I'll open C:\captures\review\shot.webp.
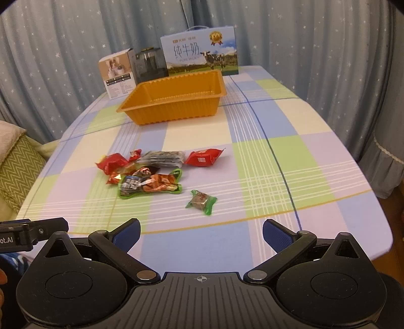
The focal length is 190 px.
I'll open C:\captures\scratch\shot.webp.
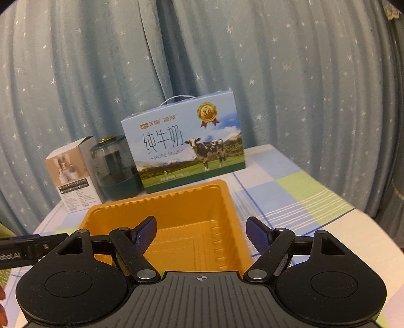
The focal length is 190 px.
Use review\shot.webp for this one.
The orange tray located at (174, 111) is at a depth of 43.4 centimeters.
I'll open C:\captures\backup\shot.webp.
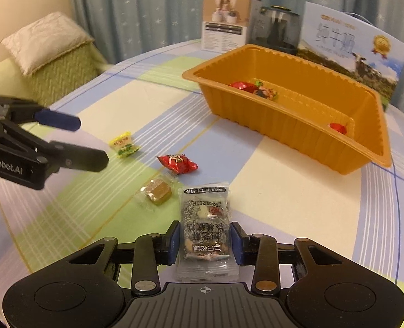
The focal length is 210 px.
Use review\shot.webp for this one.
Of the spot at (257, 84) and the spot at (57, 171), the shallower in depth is the spot at (57, 171).
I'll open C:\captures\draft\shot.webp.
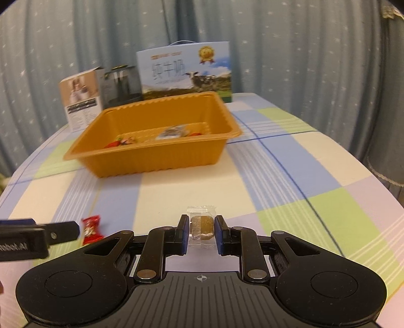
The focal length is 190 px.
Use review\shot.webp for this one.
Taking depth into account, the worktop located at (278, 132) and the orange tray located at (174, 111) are 24.4 centimeters apart.
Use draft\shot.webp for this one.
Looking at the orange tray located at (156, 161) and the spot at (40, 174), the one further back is the spot at (40, 174).
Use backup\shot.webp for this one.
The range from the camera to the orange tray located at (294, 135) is 22.1 centimeters.
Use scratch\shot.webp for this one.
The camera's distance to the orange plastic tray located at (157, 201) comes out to 32.0 centimeters.
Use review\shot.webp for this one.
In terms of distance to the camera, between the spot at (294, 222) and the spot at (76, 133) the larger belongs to the spot at (76, 133).
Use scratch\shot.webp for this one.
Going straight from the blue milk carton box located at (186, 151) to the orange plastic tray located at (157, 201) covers 17.3 centimeters.
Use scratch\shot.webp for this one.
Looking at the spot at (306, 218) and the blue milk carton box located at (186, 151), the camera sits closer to the spot at (306, 218).
